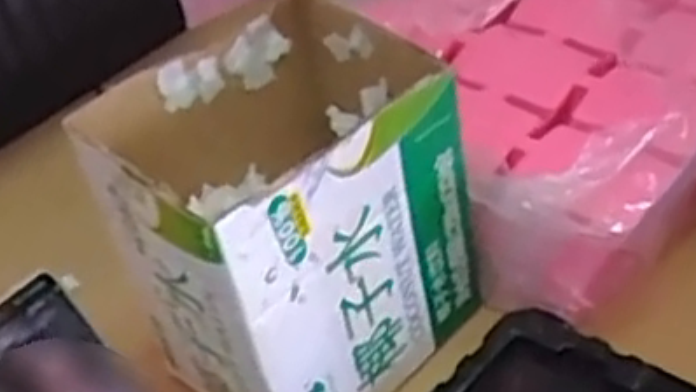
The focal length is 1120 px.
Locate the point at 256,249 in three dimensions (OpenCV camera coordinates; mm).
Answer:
(-47, 27, 581)

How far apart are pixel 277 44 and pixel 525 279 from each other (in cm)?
22.3

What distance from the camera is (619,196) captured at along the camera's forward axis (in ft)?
2.188

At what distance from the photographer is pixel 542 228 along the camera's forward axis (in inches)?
26.58

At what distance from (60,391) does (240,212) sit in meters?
0.182

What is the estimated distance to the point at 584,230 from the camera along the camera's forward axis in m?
0.664

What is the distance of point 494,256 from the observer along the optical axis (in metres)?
0.734

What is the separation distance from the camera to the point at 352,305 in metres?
0.671

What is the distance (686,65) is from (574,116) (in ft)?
0.303

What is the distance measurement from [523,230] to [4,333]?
30.8cm

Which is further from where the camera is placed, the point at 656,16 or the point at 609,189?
the point at 656,16

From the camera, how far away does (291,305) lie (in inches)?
24.60

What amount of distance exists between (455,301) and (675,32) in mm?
275

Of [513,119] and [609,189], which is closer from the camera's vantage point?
[609,189]

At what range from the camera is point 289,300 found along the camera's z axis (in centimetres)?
62.1

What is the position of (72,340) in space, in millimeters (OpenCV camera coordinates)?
(-160, 85, 669)

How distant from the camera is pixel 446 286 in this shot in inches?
28.85

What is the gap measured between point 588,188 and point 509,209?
5.0 cm

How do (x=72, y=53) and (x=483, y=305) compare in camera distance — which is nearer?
(x=483, y=305)

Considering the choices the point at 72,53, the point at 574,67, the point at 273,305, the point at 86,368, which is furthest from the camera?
the point at 72,53

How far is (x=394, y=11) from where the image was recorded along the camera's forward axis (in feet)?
2.739

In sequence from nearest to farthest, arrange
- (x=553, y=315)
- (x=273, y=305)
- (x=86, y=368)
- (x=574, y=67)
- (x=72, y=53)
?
(x=273, y=305), (x=86, y=368), (x=553, y=315), (x=574, y=67), (x=72, y=53)

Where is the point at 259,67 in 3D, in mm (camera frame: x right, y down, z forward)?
(-56, -83, 736)
